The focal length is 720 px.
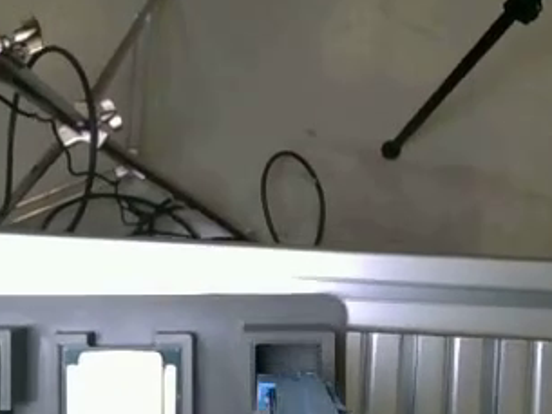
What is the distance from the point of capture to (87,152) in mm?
824

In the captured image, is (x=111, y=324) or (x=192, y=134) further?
(x=192, y=134)

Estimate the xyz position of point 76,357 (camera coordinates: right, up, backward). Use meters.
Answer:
(-0.090, -0.068, -0.316)

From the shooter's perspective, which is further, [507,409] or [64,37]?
[64,37]

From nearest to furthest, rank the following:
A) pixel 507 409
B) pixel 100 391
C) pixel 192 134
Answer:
1. pixel 100 391
2. pixel 507 409
3. pixel 192 134

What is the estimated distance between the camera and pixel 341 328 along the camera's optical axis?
33.3 centimetres

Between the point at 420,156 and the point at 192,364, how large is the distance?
36.83 inches

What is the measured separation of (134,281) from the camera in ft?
1.100

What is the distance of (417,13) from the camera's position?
1.232 meters

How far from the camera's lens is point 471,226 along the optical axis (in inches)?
46.90

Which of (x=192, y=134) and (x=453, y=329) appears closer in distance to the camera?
(x=453, y=329)

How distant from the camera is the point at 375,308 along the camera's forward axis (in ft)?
1.113

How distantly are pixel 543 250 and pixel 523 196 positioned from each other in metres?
0.096

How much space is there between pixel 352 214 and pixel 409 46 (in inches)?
11.88

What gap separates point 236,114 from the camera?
3.923 feet

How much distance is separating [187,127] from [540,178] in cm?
59.4

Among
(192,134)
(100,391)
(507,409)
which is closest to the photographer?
(100,391)

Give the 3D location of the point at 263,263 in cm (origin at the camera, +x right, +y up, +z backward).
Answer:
(-0.6, -2.7, -34.0)

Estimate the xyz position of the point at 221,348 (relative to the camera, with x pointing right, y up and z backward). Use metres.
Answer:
(-0.025, -0.066, -0.328)

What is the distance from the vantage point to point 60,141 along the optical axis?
2.626 feet

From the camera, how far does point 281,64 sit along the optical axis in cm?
121.1

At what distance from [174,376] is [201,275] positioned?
0.050 metres

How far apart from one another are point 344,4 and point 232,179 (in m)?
0.353
